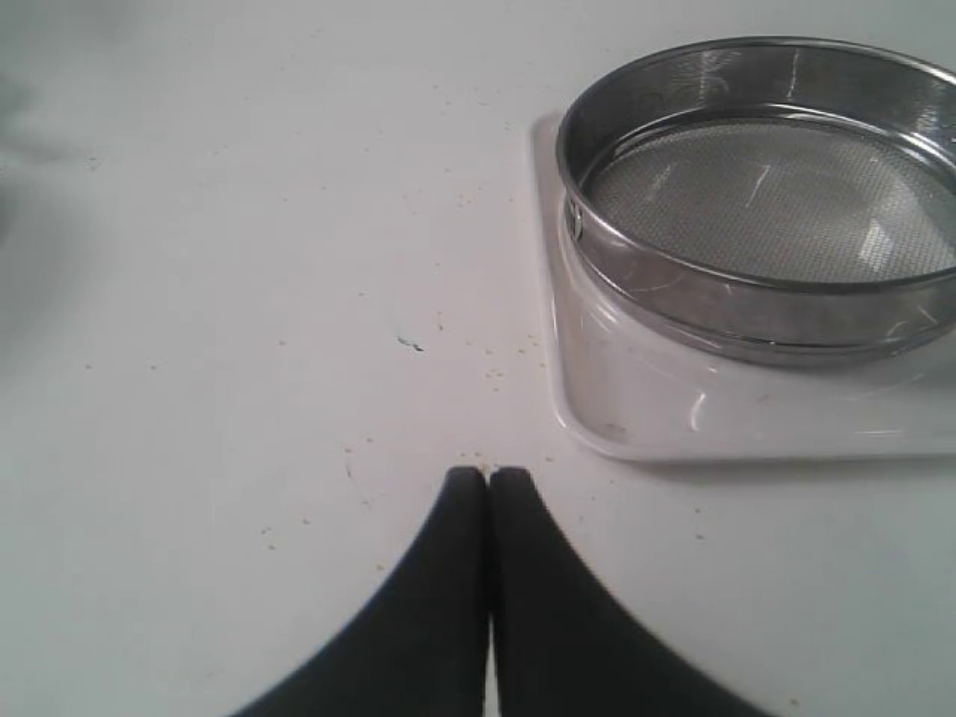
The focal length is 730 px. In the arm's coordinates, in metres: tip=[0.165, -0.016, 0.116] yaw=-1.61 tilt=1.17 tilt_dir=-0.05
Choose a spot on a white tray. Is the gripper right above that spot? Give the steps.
White tray: pixel (657, 420)
Where the gripper would land: below the picture
Offset right in the picture ≈ 0.071 m
Offset up in the picture ≈ 0.119 m
Picture right, in the arm's axes = (cos(yaw), sin(yaw)) = (cos(-1.61), sin(-1.61)) = (-0.039, -0.999)
Picture up, in the arm's axes = (-sin(yaw), cos(yaw)) = (0.999, -0.039)
Move = offset right × picture right + offset up × picture up = 0.071 × (-0.039, -0.999) + 0.119 × (0.999, -0.039) = (0.116, -0.076) m
Goal = tip + move = (0.165, -0.016) + (0.116, -0.076) = (0.281, -0.092) m
Distance to move = √(0.116² + (-0.076)²) = 0.139 m
Lined up (within 0.02 m)? 0.139 ≥ 0.02, so no
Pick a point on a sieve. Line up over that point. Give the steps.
Sieve: pixel (770, 196)
Where the gripper would land: below the picture
Offset right in the picture ≈ 0.152 m
Offset up in the picture ≈ 0.259 m
Picture right, in the arm's axes = (cos(yaw), sin(yaw)) = (cos(-1.61), sin(-1.61)) = (-0.039, -0.999)
Picture up, in the arm's axes = (-sin(yaw), cos(yaw)) = (0.999, -0.039)
Move = offset right × picture right + offset up × picture up = 0.152 × (-0.039, -0.999) + 0.259 × (0.999, -0.039) = (0.253, -0.162) m
Goal = tip + move = (0.165, -0.016) + (0.253, -0.162) = (0.418, -0.178) m
Distance to move = √(0.253² + (-0.162)²) = 0.300 m
Lined up before the move (within 0.02 m)? 0.300 ≥ 0.02, so no
